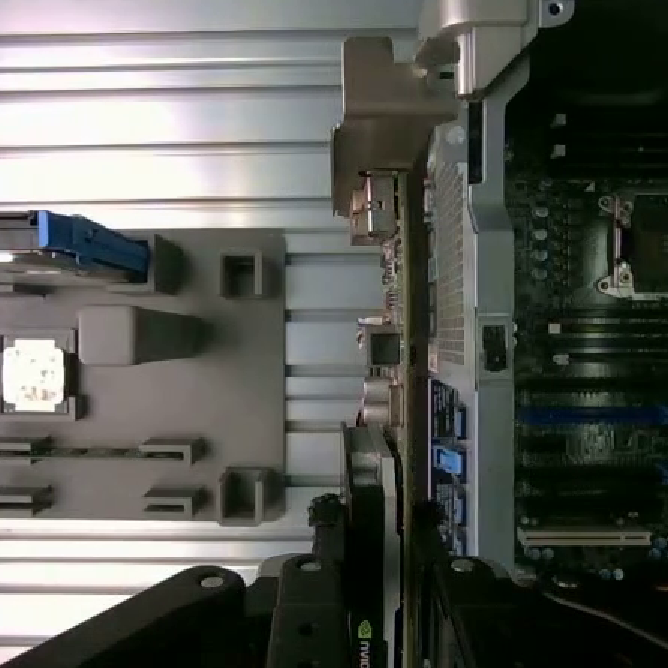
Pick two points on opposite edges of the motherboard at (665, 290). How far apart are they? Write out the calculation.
Physical size: about 30.5 cm
Endpoints: (665, 108), (665, 562)
Size in the image = 562 - 108 = 454 px
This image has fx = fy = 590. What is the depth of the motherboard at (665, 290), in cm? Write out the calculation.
Distance from the camera = focal length * physical size / size in the image = 590 * 30.5 / 454 = 39.6 cm
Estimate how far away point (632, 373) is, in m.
0.396
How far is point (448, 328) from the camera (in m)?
0.323
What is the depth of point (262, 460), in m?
0.419
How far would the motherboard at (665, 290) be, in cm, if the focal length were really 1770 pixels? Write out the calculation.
Distance from the camera = focal length * physical size / size in the image = 1770 * 30.5 / 454 = 118.9 cm
